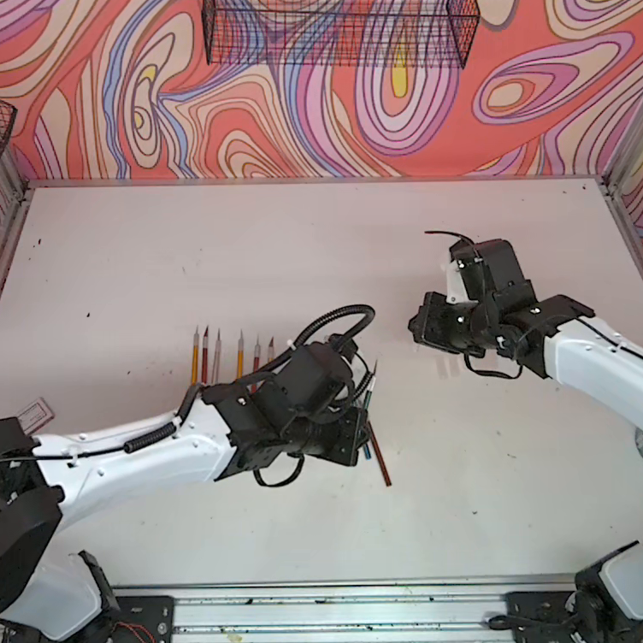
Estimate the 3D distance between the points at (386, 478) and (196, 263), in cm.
47.7
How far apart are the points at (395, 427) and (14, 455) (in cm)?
58.5
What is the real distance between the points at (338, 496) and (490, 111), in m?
0.729
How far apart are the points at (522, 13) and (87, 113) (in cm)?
76.7
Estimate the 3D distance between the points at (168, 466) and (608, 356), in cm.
40.0
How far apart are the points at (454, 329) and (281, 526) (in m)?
0.347
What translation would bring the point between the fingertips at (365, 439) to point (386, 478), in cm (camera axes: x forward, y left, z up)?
5.3, -3.6, -7.1
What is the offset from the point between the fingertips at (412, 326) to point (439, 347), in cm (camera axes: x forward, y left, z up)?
-9.8, -1.6, -1.4
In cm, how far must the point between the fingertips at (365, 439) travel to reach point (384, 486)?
10.3
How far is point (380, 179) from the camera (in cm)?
126.4
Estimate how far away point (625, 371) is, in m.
0.543
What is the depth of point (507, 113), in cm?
116.2
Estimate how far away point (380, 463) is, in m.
0.878
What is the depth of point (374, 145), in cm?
120.9
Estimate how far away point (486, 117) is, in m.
1.163
